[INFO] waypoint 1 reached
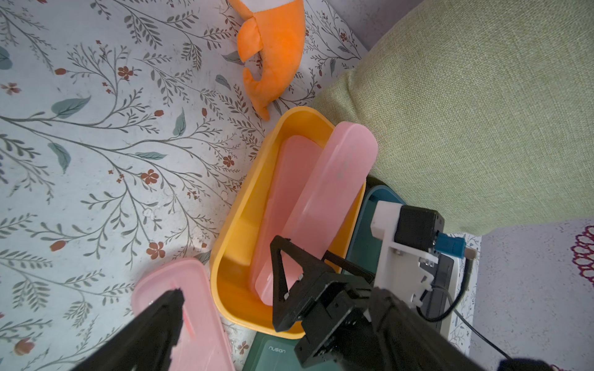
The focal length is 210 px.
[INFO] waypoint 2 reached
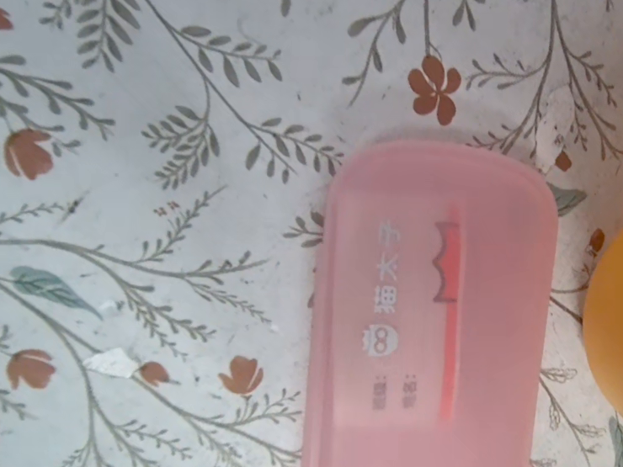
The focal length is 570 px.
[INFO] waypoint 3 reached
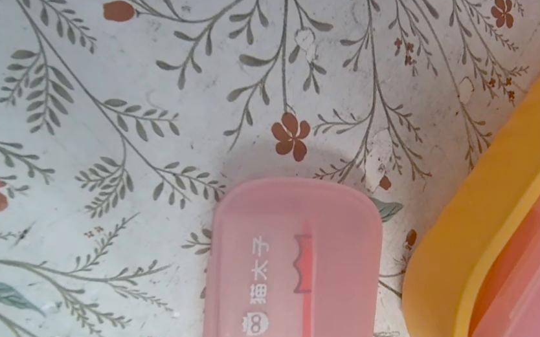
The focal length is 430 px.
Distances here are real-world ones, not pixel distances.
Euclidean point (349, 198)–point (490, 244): 6.1 centimetres.
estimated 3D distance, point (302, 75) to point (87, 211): 10.1 centimetres.
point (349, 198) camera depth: 18.1 centimetres.
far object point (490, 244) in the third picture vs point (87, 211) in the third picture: Point (87, 211) in the third picture.
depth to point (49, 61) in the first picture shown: 18.9 centimetres.
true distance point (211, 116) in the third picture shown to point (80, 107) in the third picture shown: 4.7 centimetres.
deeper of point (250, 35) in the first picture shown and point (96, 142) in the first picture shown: Point (250, 35) in the first picture shown.
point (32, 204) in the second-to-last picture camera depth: 18.1 centimetres.
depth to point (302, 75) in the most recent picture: 19.6 centimetres.
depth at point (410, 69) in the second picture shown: 17.9 centimetres.
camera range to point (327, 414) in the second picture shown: 16.8 centimetres.
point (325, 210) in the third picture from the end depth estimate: 22.8 centimetres.
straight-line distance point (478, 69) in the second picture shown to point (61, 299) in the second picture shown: 13.8 centimetres.
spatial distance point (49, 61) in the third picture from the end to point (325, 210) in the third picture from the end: 29.5 centimetres.
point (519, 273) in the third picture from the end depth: 62.3 centimetres.
